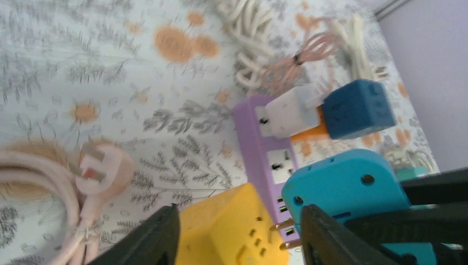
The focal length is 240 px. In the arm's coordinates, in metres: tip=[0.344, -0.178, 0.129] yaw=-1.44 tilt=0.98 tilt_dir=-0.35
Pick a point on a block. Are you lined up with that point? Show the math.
Block: pixel (228, 237)
Where the gripper would land, going straight down: (206, 220)
Error right in the image ≈ 0.012 m
Error up in the image ≈ -0.008 m
Image right, in the arm's axes = (cos(yaw), sin(yaw)) = (cos(-1.44), sin(-1.44)) = (0.130, -0.991)
Image up, in the arm's axes = (-sin(yaw), cos(yaw)) = (0.991, 0.130)
Move = error right * image right + error up * image up = 0.012 * (0.130, -0.991) + (-0.008) * (0.991, 0.130) = (-0.006, -0.013) m
New position = tip + move = (0.344, -0.178) + (-0.006, -0.013) = (0.338, -0.191) m
Length of the move = sqrt((-0.006)^2 + (-0.013)^2) = 0.014 m
Lined up (within 0.02 m)? 0.014 < 0.02, so yes
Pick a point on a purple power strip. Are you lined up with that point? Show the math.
Purple power strip: pixel (257, 144)
Where the gripper would land, going straight down: (206, 220)
Error right in the image ≈ 0.088 m
Error up in the image ≈ 0.076 m
Image right, in the arm's axes = (cos(yaw), sin(yaw)) = (cos(-1.44), sin(-1.44)) = (0.130, -0.991)
Image up, in the arm's axes = (-sin(yaw), cos(yaw)) = (0.991, 0.130)
Move = error right * image right + error up * image up = 0.088 * (0.130, -0.991) + 0.076 * (0.991, 0.130) = (0.087, -0.077) m
New position = tip + move = (0.344, -0.178) + (0.087, -0.077) = (0.431, -0.255) m
Length of the move = sqrt(0.087^2 + (-0.077)^2) = 0.116 m
Lined up (within 0.02 m)? 0.116 >= 0.02, so no
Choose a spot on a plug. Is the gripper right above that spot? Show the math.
Plug: pixel (291, 110)
Where the gripper would land, going straight down: (206, 220)
Error right in the image ≈ 0.103 m
Error up in the image ≈ 0.105 m
Image right, in the arm's axes = (cos(yaw), sin(yaw)) = (cos(-1.44), sin(-1.44)) = (0.130, -0.991)
Image up, in the arm's axes = (-sin(yaw), cos(yaw)) = (0.991, 0.130)
Move = error right * image right + error up * image up = 0.103 * (0.130, -0.991) + 0.105 * (0.991, 0.130) = (0.117, -0.088) m
New position = tip + move = (0.344, -0.178) + (0.117, -0.088) = (0.461, -0.266) m
Length of the move = sqrt(0.117^2 + (-0.088)^2) = 0.146 m
Lined up (within 0.02 m)? 0.146 >= 0.02, so no
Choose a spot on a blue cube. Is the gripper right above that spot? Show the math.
Blue cube: pixel (358, 113)
Where the gripper would land, going straight down: (206, 220)
Error right in the image ≈ 0.198 m
Error up in the image ≈ 0.120 m
Image right, in the arm's axes = (cos(yaw), sin(yaw)) = (cos(-1.44), sin(-1.44)) = (0.130, -0.991)
Image up, in the arm's axes = (-sin(yaw), cos(yaw)) = (0.991, 0.130)
Move = error right * image right + error up * image up = 0.198 * (0.130, -0.991) + 0.120 * (0.991, 0.130) = (0.145, -0.181) m
New position = tip + move = (0.344, -0.178) + (0.145, -0.181) = (0.489, -0.359) m
Length of the move = sqrt(0.145^2 + (-0.181)^2) = 0.232 m
Lined up (within 0.02 m)? 0.232 >= 0.02, so no
